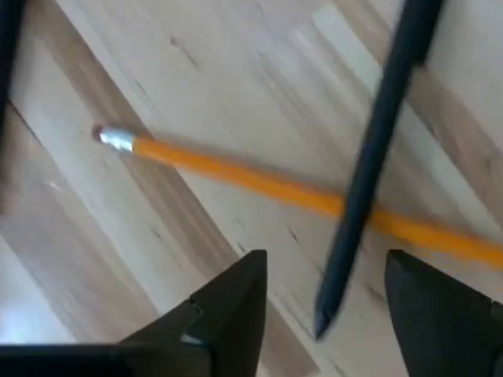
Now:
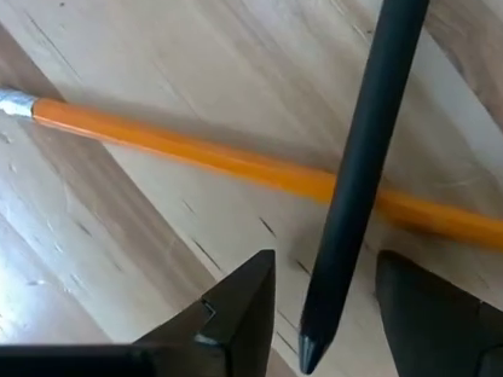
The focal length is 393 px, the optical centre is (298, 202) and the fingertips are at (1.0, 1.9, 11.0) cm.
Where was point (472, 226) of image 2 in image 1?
[438, 235]
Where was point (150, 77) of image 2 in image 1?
[216, 126]
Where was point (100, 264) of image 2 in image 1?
[167, 263]
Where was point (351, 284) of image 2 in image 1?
[352, 278]
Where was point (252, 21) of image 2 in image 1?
[291, 92]
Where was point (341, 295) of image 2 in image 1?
[342, 283]
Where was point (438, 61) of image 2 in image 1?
[416, 123]
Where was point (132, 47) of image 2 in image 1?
[205, 104]
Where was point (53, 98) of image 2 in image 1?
[145, 136]
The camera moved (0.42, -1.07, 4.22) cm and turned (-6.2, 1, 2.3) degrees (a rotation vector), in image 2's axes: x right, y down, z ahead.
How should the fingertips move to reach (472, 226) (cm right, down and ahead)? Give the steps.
In image 1: (438, 235)
Lens distortion: small
Without the rotation = (438, 235) rotated by (6.2, -1, -2.3) degrees = (430, 187)
Shift in x = 430 - 472 = -42 px
Pixels from centre = 430 - 298 = 132 px
Depth = (focal length * move right - pixels from centre * move ahead) / shift = (393 * 0.42 - 132 * 4.22) / (-42) = (165.06 - 557.04) / (-42) = -391.98 / (-42) = 9.3 cm
Right of the camera = (x - centre x) * depth / focal length = (472 - 298) * 9.3 / 393 = 4.1 cm
Down from the camera = (y - centre y) * depth / focal length = (226 - 202) * 9.3 / 393 = 0.6 cm
Offset = (right, down, depth) - fingertips = (4.1, 0.6, 9.3) - (1.0, 1.9, 11.0) = (3.1, -1.3, -1.7) cm
Is that point where the fingertips would close? maybe
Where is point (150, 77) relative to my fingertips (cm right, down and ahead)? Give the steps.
In image 1: (216, 126)
Lens distortion: small
Without the rotation = (216, 126) rotated by (6.2, -1, -2.3) degrees = (203, 84)
Shift in x = 203 - 150 = 53 px
Pixels from centre = 203 - 298 = -95 px
Depth = (focal length * move right - pixels from centre * move ahead) / shift = (393 * 0.42 - (-95) * 4.22) / 53 = (165.06 - (-400.9)) / 53 = 565.96 / 53 = 10.7 cm
Right of the camera = (x - centre x) * depth / focal length = (150 - 298) * 10.7 / 393 = -4.0 cm
Down from the camera = (y - centre y) * depth / focal length = (77 - 202) * 10.7 / 393 = -3.4 cm
Offset = (right, down, depth) - fingertips = (-4.0, -3.4, 10.7) - (1.0, 1.9, 11.0) = (-5.0, -5.3, -0.3) cm
Is that point where the fingertips would close? no
